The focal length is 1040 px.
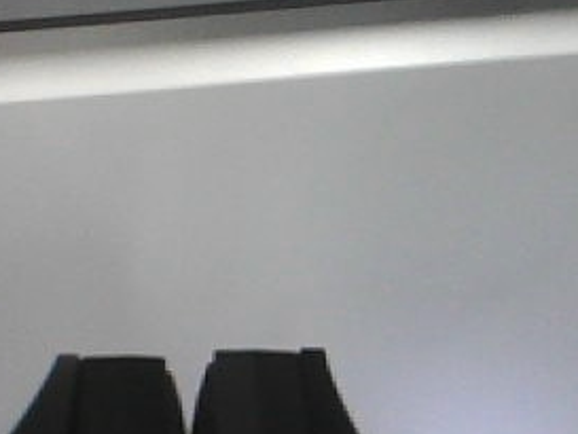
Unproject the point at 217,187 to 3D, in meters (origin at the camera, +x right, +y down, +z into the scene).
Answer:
(-0.025, -0.010, 0.365)

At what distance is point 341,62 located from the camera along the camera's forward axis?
0.346 meters

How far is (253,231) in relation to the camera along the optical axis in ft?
1.240

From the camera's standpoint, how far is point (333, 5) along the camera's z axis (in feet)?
1.138

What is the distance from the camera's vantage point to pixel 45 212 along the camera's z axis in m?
0.362

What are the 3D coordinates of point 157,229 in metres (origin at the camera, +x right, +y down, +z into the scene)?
(-0.047, 0.005, 0.372)

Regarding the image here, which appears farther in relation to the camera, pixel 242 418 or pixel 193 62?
pixel 193 62

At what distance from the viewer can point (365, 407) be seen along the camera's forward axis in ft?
1.431

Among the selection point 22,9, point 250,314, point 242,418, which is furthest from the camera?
point 250,314

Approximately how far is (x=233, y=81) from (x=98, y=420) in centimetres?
25.1

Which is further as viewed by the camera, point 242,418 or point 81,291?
point 81,291

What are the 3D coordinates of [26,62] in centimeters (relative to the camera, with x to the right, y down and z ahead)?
(-8.7, -5.1, 33.9)

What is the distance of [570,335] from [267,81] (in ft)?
0.558

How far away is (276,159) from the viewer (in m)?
0.362

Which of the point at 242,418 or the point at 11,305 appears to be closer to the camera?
the point at 242,418

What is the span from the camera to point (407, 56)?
13.71 inches

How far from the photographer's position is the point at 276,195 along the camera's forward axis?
371 millimetres

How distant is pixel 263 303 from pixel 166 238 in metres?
0.048

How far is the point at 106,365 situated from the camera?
11.0 centimetres

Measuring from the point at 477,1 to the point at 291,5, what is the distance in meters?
0.061

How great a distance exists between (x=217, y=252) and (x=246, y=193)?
0.091 feet

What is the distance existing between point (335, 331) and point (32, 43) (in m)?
0.161

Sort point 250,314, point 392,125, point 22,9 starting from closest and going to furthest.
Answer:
point 22,9, point 392,125, point 250,314
